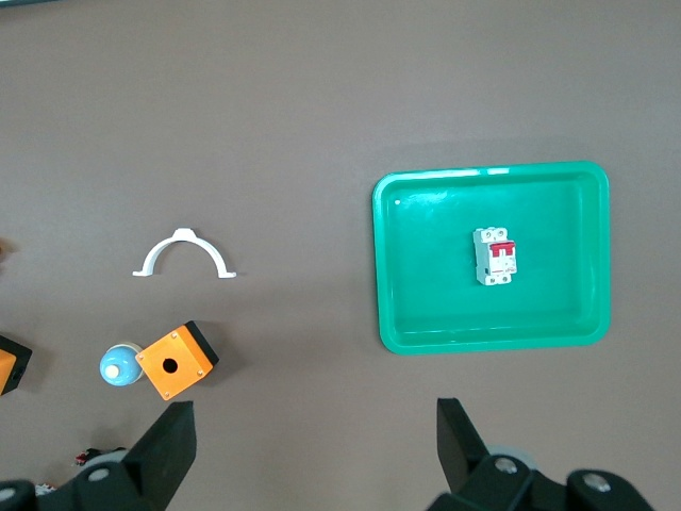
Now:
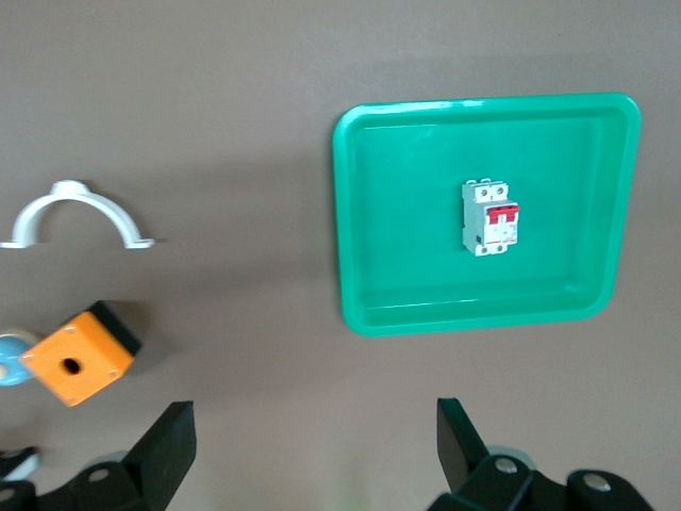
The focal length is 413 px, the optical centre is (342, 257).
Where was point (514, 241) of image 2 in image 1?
[514, 270]
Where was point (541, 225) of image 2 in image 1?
[541, 265]
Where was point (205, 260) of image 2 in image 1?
[274, 289]
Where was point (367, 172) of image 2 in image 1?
[398, 223]
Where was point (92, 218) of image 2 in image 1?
[195, 256]
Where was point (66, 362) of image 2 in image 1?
[166, 362]
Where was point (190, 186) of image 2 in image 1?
[268, 233]
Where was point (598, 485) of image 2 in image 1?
on the gripper
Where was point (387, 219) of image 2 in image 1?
[415, 259]
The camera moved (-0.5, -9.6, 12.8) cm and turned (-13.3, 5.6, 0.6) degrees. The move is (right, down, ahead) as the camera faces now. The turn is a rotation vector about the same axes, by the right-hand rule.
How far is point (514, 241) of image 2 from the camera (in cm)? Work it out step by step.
In image 1: (514, 270)
Lens distortion: small
Without the rotation = (514, 270) rotated by (13.3, -5.6, -0.6) degrees = (471, 173)
Parallax in y = 173 - 241 = -68 px
Pixels from centre = 173 - 257 = -84 px
Depth = (focal length * move down - pixels from centre * move ahead) / parallax = (413 * (-9.6) - (-84) * 12.8) / (-68) = (-3964.8 - (-1075.2)) / (-68) = -2889.6 / (-68) = 42.5 cm
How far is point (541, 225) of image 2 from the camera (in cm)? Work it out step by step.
In image 1: (541, 265)
Lens distortion: small
Without the rotation = (541, 265) rotated by (13.3, -5.6, -0.6) degrees = (497, 168)
Parallax in y = 168 - 225 = -57 px
Pixels from centre = 168 - 257 = -89 px
Depth = (focal length * move down - pixels from centre * move ahead) / parallax = (413 * (-9.6) - (-89) * 12.8) / (-57) = (-3964.8 - (-1139.2)) / (-57) = -2825.6 / (-57) = 49.6 cm
